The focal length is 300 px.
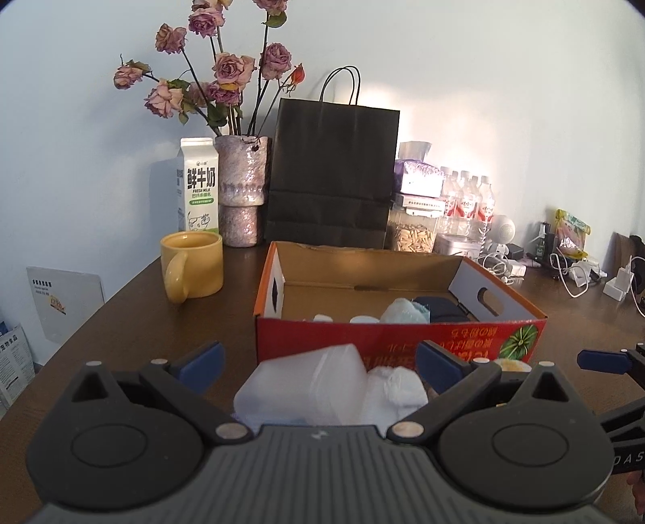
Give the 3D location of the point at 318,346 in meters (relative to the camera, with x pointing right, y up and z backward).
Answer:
(-0.002, -0.066, -0.255)

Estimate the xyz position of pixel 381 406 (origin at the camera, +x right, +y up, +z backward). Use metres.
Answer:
(0.040, -0.089, -0.179)

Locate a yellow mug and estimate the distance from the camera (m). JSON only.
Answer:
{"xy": [194, 262], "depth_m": 0.384}

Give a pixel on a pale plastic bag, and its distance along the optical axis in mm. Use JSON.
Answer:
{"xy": [405, 312], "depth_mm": 300}

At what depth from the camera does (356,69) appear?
60.5cm

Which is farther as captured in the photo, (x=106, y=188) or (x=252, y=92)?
(x=106, y=188)

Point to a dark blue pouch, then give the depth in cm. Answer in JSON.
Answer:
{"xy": [442, 308], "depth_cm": 37.8}

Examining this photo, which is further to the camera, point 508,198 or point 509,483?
point 508,198

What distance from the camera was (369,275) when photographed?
482 mm

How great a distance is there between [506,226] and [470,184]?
0.153 meters

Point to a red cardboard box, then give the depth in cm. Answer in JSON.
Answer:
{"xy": [399, 343], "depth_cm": 26.1}

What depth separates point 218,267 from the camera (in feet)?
1.399

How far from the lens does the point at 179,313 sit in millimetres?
365

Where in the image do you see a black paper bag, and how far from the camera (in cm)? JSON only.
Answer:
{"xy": [335, 173], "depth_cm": 59.6}

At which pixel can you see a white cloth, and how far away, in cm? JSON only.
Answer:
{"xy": [397, 387], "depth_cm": 18.7}

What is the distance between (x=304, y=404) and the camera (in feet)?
0.553

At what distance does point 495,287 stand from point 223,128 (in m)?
0.587

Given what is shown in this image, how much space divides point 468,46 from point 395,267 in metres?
0.671

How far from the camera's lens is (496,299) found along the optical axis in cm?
37.9

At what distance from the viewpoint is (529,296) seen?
527 mm

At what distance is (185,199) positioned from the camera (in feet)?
1.721

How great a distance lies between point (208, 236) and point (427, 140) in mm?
569
